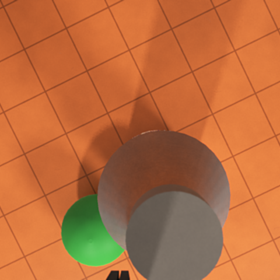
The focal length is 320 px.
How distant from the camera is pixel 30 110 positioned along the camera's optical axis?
308mm

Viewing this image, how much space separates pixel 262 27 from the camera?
301 mm

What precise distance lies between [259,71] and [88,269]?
0.251 m

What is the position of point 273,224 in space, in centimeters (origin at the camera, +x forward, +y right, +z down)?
(30.6, 12.8, 8.1)

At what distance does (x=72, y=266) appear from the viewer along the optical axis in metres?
0.312

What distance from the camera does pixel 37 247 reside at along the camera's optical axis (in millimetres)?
312

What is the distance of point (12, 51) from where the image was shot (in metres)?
0.307

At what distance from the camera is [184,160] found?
5.40 inches

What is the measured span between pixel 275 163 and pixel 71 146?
196 mm

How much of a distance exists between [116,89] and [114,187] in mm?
177

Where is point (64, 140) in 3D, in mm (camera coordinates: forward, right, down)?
(308, -72, 0)

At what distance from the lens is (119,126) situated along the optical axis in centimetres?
30.7

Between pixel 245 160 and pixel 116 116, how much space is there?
0.426ft

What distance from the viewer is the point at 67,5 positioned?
0.304m
